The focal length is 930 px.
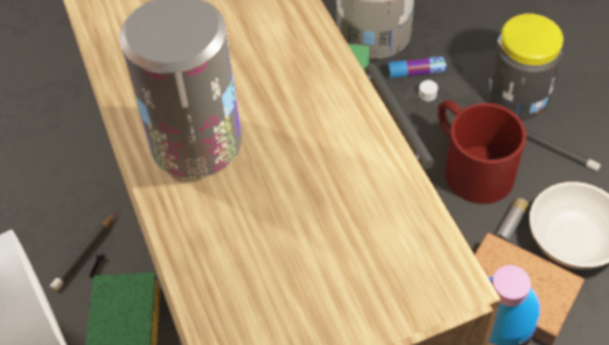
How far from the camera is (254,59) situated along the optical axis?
2.372 feet

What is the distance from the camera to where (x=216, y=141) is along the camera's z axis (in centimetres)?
63.1

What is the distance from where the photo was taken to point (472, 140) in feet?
3.272

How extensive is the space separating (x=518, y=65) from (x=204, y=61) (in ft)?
1.609

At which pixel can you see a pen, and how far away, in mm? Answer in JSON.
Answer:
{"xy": [562, 151], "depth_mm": 995}

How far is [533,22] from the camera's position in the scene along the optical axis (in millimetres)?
973

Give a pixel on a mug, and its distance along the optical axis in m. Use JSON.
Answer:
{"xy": [486, 141], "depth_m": 0.998}

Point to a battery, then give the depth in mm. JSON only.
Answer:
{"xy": [512, 219], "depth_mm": 941}

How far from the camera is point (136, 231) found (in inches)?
38.09

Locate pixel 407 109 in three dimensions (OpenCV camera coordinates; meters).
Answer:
(0.117, -0.071, 1.046)

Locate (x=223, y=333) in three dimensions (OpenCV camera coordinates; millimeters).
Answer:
(-51, 100, 592)

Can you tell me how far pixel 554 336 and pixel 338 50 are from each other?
1.140 ft

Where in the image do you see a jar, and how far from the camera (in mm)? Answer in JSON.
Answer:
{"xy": [525, 65], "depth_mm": 960}

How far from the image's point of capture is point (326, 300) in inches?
23.71

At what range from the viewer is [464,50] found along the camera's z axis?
109.3cm

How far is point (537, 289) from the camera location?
0.885 metres
